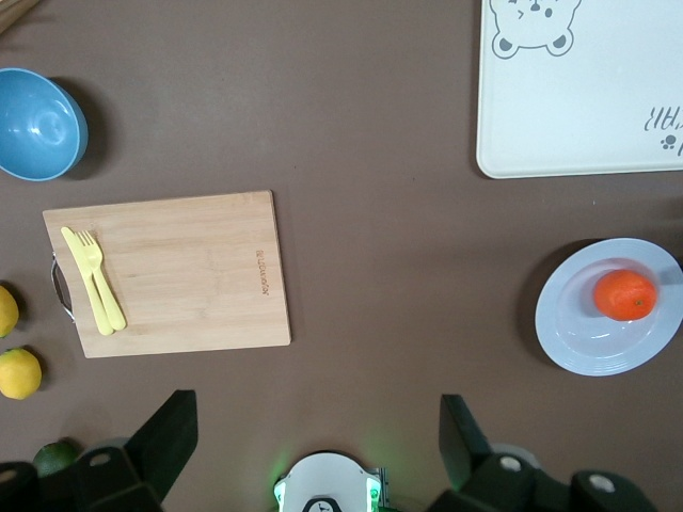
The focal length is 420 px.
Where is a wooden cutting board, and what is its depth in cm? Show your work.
Pixel: (193, 269)
Endpoints: (68, 286), (281, 267)
Size in the image = sqrt((281 - 68)^2 + (286 - 267)^2) = 214 px
Actual size: about 32.4 cm
Distance from the camera = focal length * actual size / size in the image = 420 * 32.4 / 214 = 63.6 cm
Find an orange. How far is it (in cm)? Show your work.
Pixel: (624, 296)
Endpoints: (625, 270), (625, 320)
Size in the image = 320 - 270 = 50 px
Actual size: about 7.1 cm
Distance from the camera = focal length * actual size / size in the image = 420 * 7.1 / 50 = 59.6 cm
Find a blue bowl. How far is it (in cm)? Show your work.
Pixel: (44, 128)
Endpoints: (44, 77), (44, 179)
Size in the image = 179 - 77 = 102 px
Actual size: about 12.8 cm
Distance from the camera = focal length * actual size / size in the image = 420 * 12.8 / 102 = 52.7 cm
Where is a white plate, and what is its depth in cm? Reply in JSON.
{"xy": [589, 344], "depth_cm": 64.3}
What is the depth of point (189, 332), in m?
0.639
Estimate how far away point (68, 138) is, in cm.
55.5
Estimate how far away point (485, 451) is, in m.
0.115
